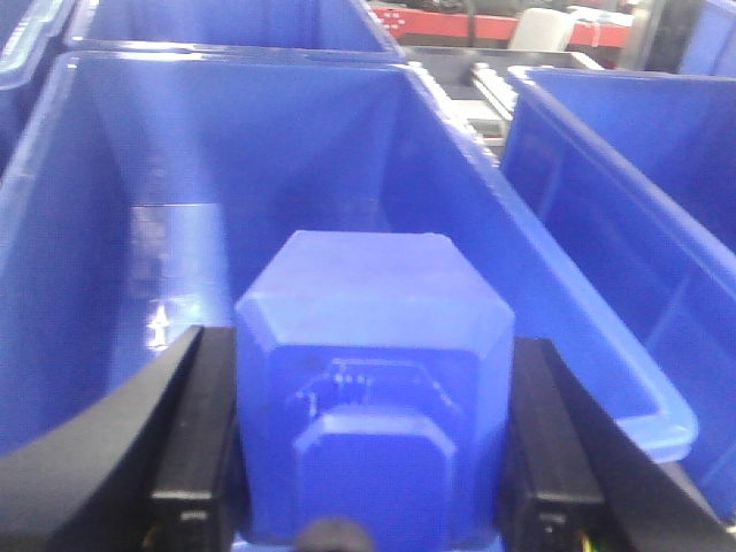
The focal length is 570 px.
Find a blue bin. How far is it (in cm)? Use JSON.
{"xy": [330, 29], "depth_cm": 89.6}
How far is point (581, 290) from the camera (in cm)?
33.6
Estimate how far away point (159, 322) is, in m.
0.490
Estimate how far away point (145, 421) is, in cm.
7.8
